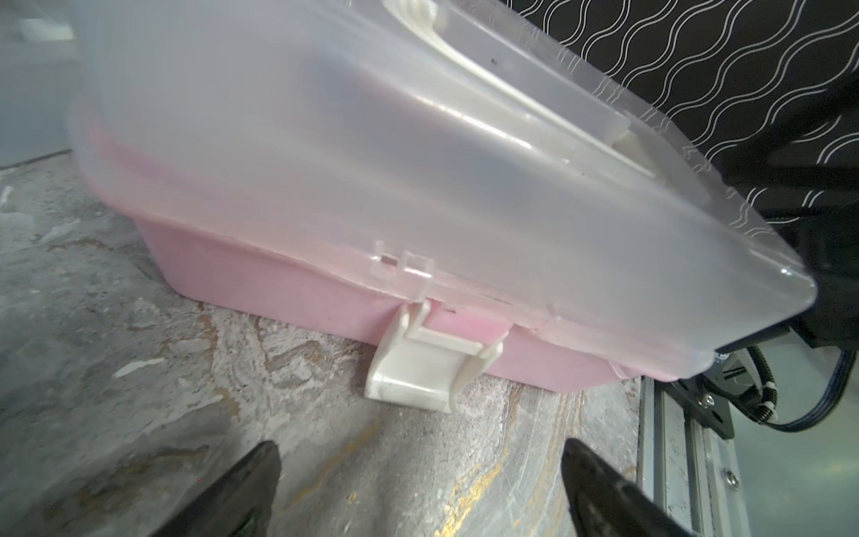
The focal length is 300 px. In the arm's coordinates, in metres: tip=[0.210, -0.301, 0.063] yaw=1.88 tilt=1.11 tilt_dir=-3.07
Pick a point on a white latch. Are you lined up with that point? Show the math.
White latch: at (425, 364)
Where the gripper would land if it went straight down: (372, 438)
Offset right in the picture ~ 0.015 m
Offset up in the picture ~ 0.026 m
Picture right, in the arm's axes = (cos(yaw), sin(yaw)) = (cos(1.88), sin(1.88)) = (-0.304, 0.953)
Picture up, in the arm's axes = (-sin(yaw), cos(yaw)) = (-0.953, -0.304)
Move = offset right * picture right + offset up * picture up = 0.015 * (-0.304, 0.953) + 0.026 * (-0.953, -0.304) = (-0.029, 0.006) m
Goal = tip + move = (0.210, -0.301) + (-0.029, 0.006) = (0.181, -0.295) m
Length of the move = sqrt((-0.029)**2 + 0.006**2) = 0.030 m
Lined up (within 0.02 m)? 0.030 >= 0.02, so no
